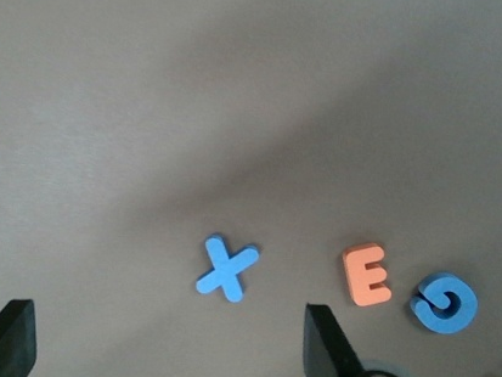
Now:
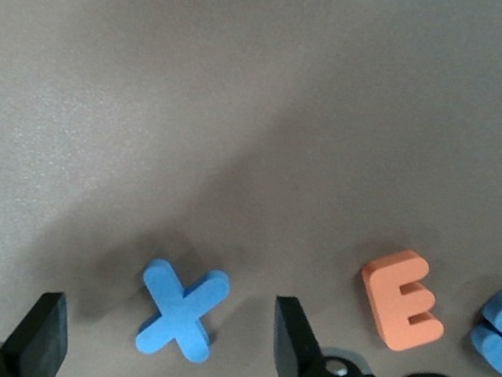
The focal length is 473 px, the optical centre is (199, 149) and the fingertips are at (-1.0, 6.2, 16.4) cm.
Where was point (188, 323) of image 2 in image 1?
[231, 276]
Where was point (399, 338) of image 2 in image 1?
[362, 298]
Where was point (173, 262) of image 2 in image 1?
[224, 236]
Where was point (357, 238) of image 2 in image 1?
[341, 232]
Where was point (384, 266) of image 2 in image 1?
[356, 250]
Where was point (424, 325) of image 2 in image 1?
[379, 290]
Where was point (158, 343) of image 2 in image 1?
[210, 287]
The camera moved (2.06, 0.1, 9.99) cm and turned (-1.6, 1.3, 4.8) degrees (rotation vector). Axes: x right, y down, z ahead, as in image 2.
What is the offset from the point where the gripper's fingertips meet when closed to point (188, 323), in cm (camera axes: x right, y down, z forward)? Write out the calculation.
Match in image 1: (231, 276)
Lens distortion: small
Corrected for the turn = (231, 276) rotated by (1.6, -1.3, -4.8) degrees = (230, 259)
Parallax in y = 259 - 323 = -64 px
Pixels from centre = 259 - 149 = 110 px
Depth = (focal length * move down - pixels from centre * move ahead) / parallax = (473 * 0.1 - 110 * 9.99) / (-64) = (47.3 - 1098.9) / (-64) = -1051.6 / (-64) = 16.4 cm
Right of the camera = (x - centre x) * depth / focal length = (188 - 199) * 16.4 / 473 = -0.4 cm
Down from the camera = (y - centre y) * depth / focal length = (323 - 149) * 16.4 / 473 = 6.0 cm
From the fingertips = (right, down, depth) - fingertips = (-0.4, 6.0, 16.4) - (-1.0, 6.2, 16.4) = (0.6, -0.2, 0.0) cm
If I closed now, would that point be between the fingertips? yes
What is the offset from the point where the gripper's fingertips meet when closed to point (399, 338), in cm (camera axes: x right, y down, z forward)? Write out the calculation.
Match in image 1: (362, 298)
Lens distortion: small
Corrected for the turn = (362, 298) rotated by (1.6, -1.3, -4.8) degrees = (360, 269)
Parallax in y = 269 - 338 = -69 px
Pixels from centre = 269 - 149 = 120 px
Depth = (focal length * move down - pixels from centre * move ahead) / parallax = (473 * 0.1 - 120 * 9.99) / (-69) = (47.3 - 1198.8) / (-69) = -1151.5 / (-69) = 16.7 cm
Right of the camera = (x - centre x) * depth / focal length = (399 - 199) * 16.7 / 473 = 7.1 cm
Down from the camera = (y - centre y) * depth / focal length = (338 - 149) * 16.7 / 473 = 6.7 cm
From the fingertips = (right, down, depth) - fingertips = (7.1, 6.7, 16.7) - (-1.0, 6.2, 16.4) = (8.1, 0.5, 0.3) cm
If I closed now, would that point be between the fingertips? no
